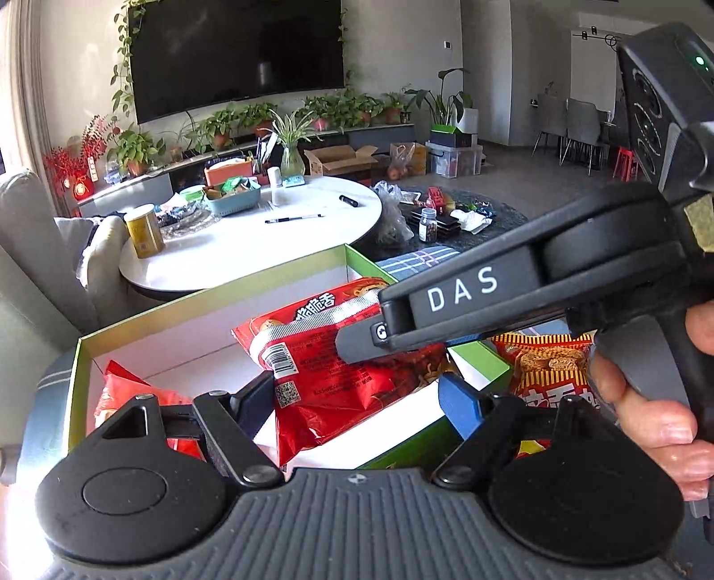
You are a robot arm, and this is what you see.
### How far off is the spot at (227, 459) from whoever took this picture?
2.5 inches, roughly.

### How far off is the spot at (277, 298) from whoever took this picture?
11.9 inches, roughly.

### How far off is the spot at (383, 454) from whoever took this picture?
5.5 inches, roughly.

### How far off is the spot at (227, 360) from whoever took this picture?
11.2 inches, roughly.

### How far off is the spot at (549, 49) from whoever took this picture?
119.3 inches, roughly.

### How far off is the spot at (426, 71) from whoever took this picture?
99.8 inches, roughly.

### What's the distance to the spot at (117, 134) from the camera position?
About 60.9 inches from the camera.

